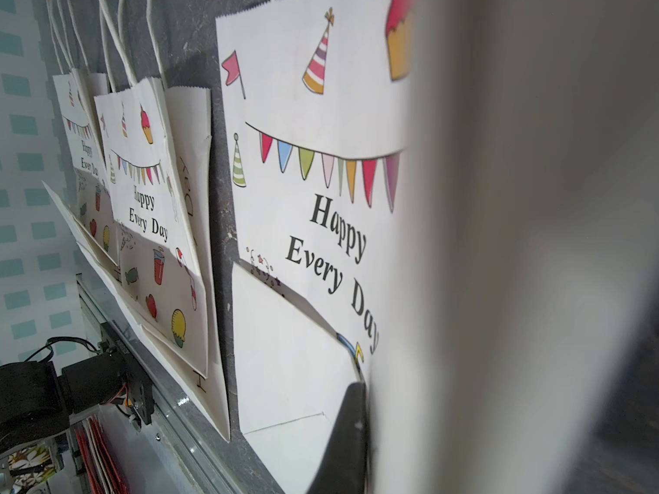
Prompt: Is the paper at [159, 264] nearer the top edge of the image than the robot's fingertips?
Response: Yes.

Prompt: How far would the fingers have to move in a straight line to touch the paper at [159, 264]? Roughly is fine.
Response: 254 mm.

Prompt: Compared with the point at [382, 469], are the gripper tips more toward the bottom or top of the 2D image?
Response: Top.

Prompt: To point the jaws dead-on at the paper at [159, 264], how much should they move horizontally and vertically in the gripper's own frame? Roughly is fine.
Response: Left: 190 mm / down: 47 mm.

